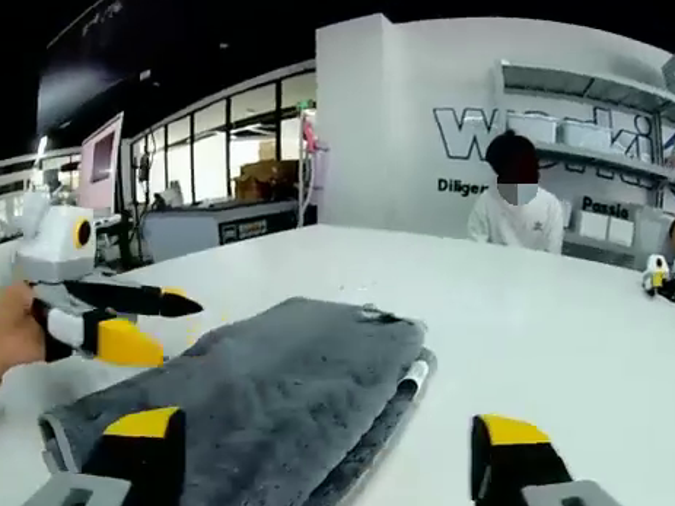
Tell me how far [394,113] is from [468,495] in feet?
9.333

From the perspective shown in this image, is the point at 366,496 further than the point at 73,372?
No

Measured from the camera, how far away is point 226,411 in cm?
18.0

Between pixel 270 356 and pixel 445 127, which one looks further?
pixel 445 127

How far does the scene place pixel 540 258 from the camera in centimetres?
72.5

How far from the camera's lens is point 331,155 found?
9.191 feet

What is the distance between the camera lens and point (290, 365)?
243 mm

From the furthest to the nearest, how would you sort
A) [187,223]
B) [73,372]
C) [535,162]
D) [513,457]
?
[187,223] → [535,162] → [73,372] → [513,457]

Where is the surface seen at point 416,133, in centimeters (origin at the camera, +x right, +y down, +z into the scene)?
(70.0, -106.0, 252.5)

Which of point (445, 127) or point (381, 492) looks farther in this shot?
point (445, 127)

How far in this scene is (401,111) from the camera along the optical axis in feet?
8.345

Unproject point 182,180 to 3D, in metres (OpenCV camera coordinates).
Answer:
(-2.775, -1.374, 5.005)

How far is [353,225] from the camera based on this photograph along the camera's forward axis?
112.32 inches

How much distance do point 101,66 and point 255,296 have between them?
3.837 meters

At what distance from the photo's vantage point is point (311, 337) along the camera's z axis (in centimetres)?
28.8

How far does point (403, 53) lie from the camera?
7.845 ft

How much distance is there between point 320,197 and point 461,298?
8.474 feet

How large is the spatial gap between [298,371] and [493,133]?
8.660 feet

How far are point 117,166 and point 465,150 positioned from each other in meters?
2.503

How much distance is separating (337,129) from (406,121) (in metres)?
0.634

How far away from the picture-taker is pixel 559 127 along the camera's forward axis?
5.724 ft

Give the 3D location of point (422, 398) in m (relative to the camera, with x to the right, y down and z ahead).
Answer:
(0.073, 0.121, 0.233)

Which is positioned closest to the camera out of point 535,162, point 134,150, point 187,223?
point 535,162
